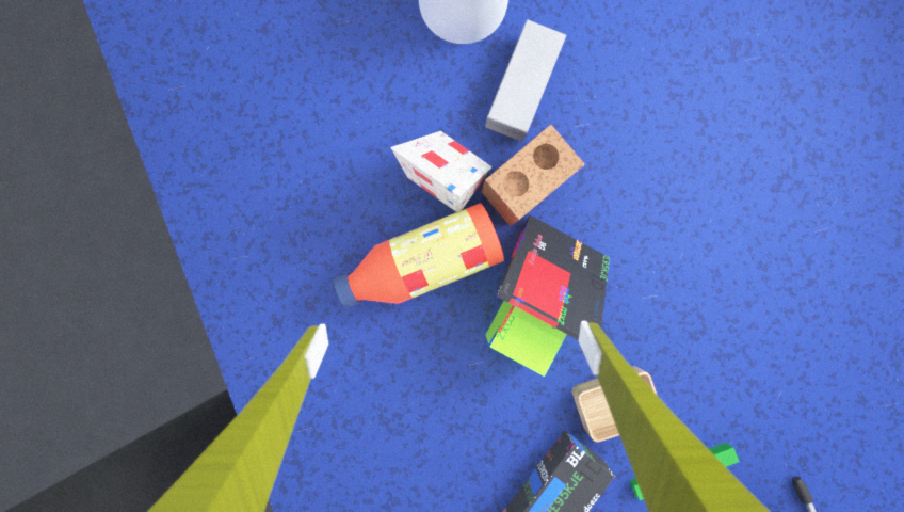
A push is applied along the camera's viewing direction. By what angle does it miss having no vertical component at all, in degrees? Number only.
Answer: 89
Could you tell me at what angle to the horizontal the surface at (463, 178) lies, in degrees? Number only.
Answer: 63
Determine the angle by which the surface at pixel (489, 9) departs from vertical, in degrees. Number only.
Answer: 0
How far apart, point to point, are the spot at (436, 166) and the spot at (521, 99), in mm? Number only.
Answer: 124
